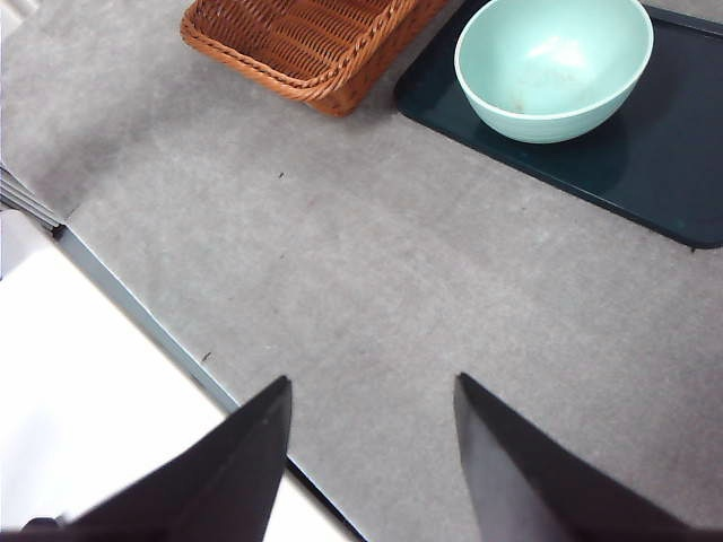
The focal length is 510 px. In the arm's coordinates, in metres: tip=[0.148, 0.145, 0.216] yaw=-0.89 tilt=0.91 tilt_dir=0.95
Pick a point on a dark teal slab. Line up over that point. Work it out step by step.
Dark teal slab: pixel (649, 166)
Spot straight below the gripper: (481, 481)
Gap right in the image ≈ 0.127 m
Gap up in the image ≈ 0.188 m
Image right, in the arm's axes = (cos(yaw), sin(yaw)) = (cos(-0.89), sin(-0.89)) = (0.629, -0.777)
Image up, in the arm's axes = (-sin(yaw), cos(yaw)) = (0.777, 0.629)
Move = gap right × image right + gap up × image up = 0.127 × (0.629, -0.777) + 0.188 × (0.777, 0.629) = (0.226, 0.020) m
New position = tip + move = (0.148, 0.145) + (0.226, 0.020) = (0.374, 0.165) m
Length of the move = √(0.226² + 0.020²) = 0.227 m
Lined up already (within 0.02 m)? 0.227 ≥ 0.02, so no
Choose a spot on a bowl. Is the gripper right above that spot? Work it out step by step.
Bowl: pixel (546, 68)
Spot straight below the gripper: (481, 481)
Gap right in the image ≈ 0.076 m
Gap up in the image ≈ 0.285 m
Image right, in the arm's axes = (cos(yaw), sin(yaw)) = (cos(-0.89), sin(-0.89)) = (0.629, -0.777)
Image up, in the arm's axes = (-sin(yaw), cos(yaw)) = (0.777, 0.629)
Move = gap right × image right + gap up × image up = 0.076 × (0.629, -0.777) + 0.285 × (0.777, 0.629) = (0.269, 0.120) m
New position = tip + move = (0.148, 0.145) + (0.269, 0.120) = (0.417, 0.265) m
Length of the move = √(0.269² + 0.120²) = 0.295 m
Lined up (within 0.02 m)? 0.295 ≥ 0.02, so no
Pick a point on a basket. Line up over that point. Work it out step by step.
Basket: pixel (320, 53)
Spot straight below the gripper: (481, 481)
Gap right in the image ≈ -0.107 m
Gap up in the image ≈ 0.356 m
Image right, in the arm's axes = (cos(yaw), sin(yaw)) = (cos(-0.89), sin(-0.89)) = (0.629, -0.777)
Image up, in the arm's axes = (-sin(yaw), cos(yaw)) = (0.777, 0.629)
Move = gap right × image right + gap up × image up = -0.107 × (0.629, -0.777) + 0.356 × (0.777, 0.629) = (0.209, 0.307) m
New position = tip + move = (0.148, 0.145) + (0.209, 0.307) = (0.357, 0.452) m
Length of the move = √(0.209² + 0.307²) = 0.371 m
Lined up already (within 0.02 m)? 0.371 ≥ 0.02, so no
